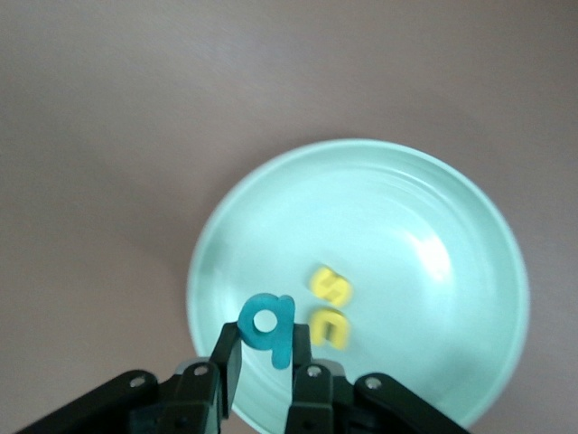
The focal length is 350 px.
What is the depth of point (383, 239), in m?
0.221
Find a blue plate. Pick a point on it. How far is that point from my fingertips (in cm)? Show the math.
Where the fingertips would meet: pixel (268, 345), depth ≈ 16.4 cm
Blue plate: pixel (374, 212), depth ≈ 21.9 cm
Ahead = object depth - fingertip depth = 21.9 - 16.4 = 5.5 cm
Right of the fingertips ≈ 6.3 cm
Down from the fingertips ≈ -6.4 cm
Distance = √(ahead² + right² + down²) = √(5.5² + 6.3² + (-6.4)²) = 10.5 cm
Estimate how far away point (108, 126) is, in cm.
23.1
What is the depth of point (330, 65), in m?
0.218
